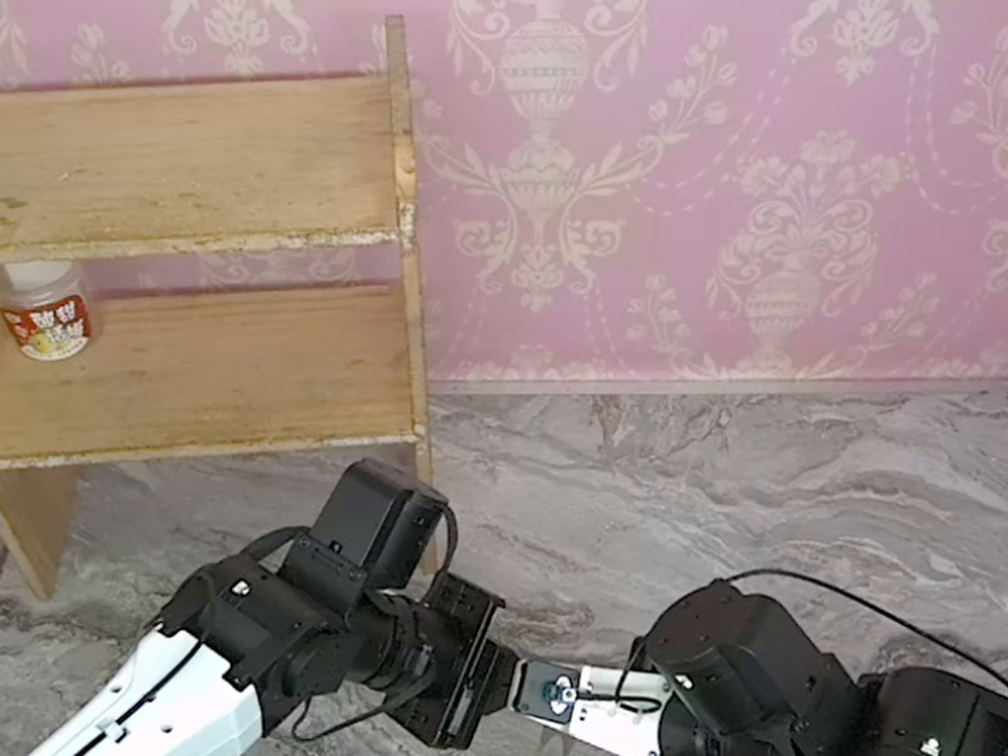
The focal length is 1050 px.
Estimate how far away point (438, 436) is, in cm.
118.8
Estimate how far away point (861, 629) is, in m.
1.028
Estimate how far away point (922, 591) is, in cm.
105.5
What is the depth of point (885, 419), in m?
1.210
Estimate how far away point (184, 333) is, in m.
1.002
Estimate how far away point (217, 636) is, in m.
0.516
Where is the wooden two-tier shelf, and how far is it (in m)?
(164, 271), 1.157 m
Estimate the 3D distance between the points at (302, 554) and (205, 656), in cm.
9.6
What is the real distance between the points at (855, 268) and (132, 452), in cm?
77.7
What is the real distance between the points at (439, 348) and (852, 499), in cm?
49.2
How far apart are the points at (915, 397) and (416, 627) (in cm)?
84.0
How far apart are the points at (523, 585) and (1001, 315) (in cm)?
63.7
